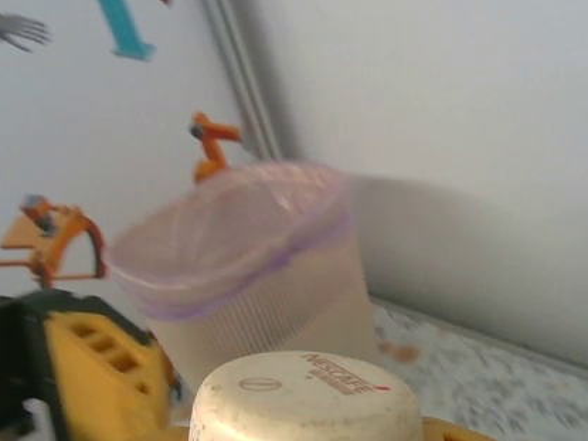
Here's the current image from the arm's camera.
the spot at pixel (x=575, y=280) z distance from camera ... 65 centimeters
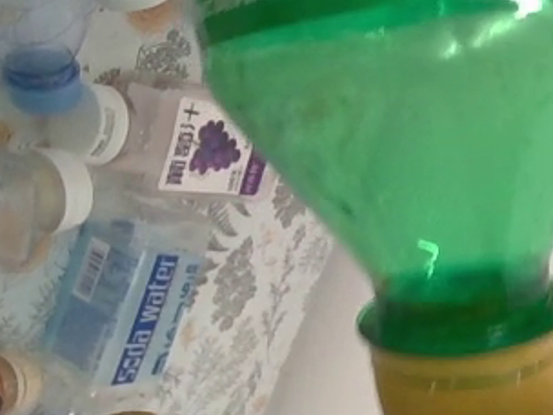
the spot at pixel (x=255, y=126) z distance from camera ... 9 centimeters
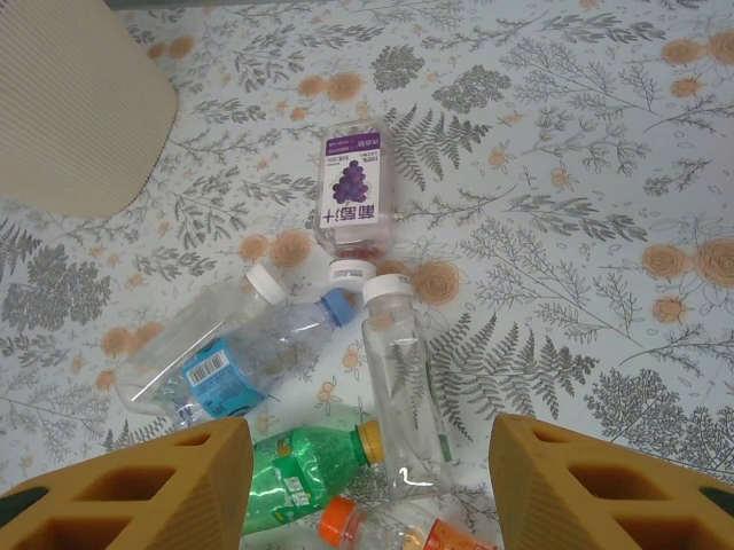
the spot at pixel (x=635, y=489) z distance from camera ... 7 centimeters
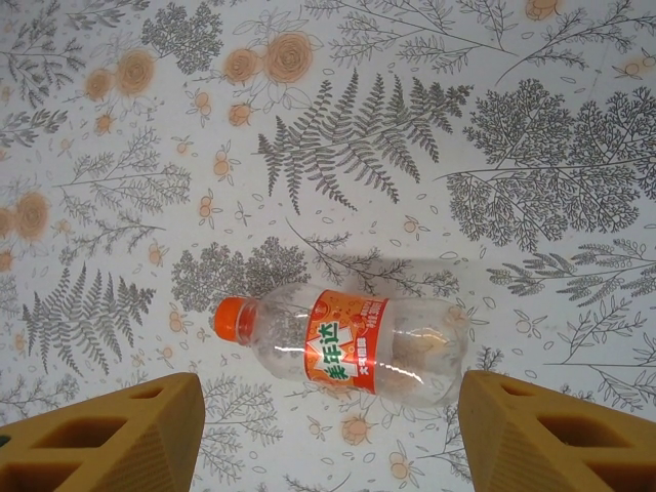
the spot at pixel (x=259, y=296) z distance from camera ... 31 centimeters
